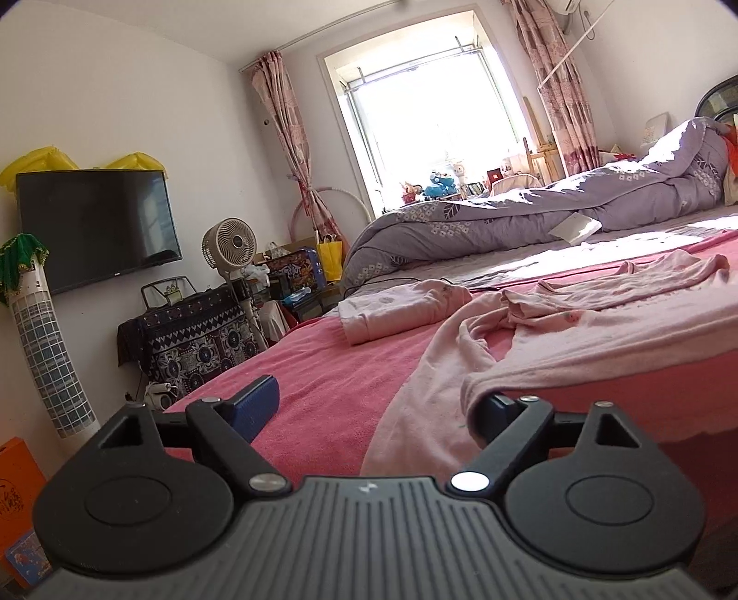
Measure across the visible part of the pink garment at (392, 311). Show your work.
Real size ≈ 21.0 cm
Edges: (342, 324), (469, 292)
Size in the image = √((469 - 342)² + (324 - 292)²) = 131 px
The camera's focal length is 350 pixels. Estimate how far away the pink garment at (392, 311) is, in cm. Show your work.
Distance = focal length × real size / size in the image = 350 × 21.0 / 131 = 56.1 cm
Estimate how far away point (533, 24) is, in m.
1.841
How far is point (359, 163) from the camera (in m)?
2.712
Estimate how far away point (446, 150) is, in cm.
312.3
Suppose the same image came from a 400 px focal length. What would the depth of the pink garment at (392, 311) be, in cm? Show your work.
Distance = focal length × real size / size in the image = 400 × 21.0 / 131 = 64.1 cm
